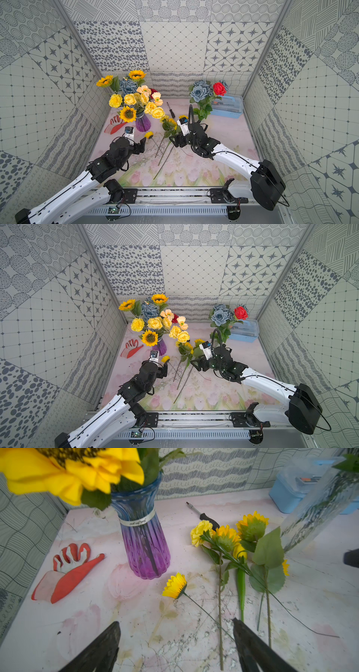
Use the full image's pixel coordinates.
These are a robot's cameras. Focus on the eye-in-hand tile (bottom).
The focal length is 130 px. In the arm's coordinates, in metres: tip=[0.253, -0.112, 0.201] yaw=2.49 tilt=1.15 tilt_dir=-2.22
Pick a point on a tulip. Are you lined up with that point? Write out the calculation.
Tulip: pixel (240, 550)
Spot straight below the gripper: (178, 650)
Error right in the picture ≈ 0.166 m
Error up in the picture ≈ 0.201 m
Picture right, in the arm's axes = (cos(yaw), sin(yaw)) = (cos(2.49), sin(2.49)) = (-0.795, 0.606)
Picture up, in the arm's axes = (-sin(yaw), cos(yaw)) = (-0.606, -0.795)
Move = error right × picture right + error up × picture up = 0.166 × (-0.795, 0.606) + 0.201 × (-0.606, -0.795) = (-0.254, -0.059) m
Goal = tip + move = (0.253, -0.112) + (-0.254, -0.059) = (-0.001, -0.171) m
Length of the move = √((-0.254)² + (-0.059)²) = 0.261 m
Lined up (within 0.02 m)? 0.261 ≥ 0.02, so no
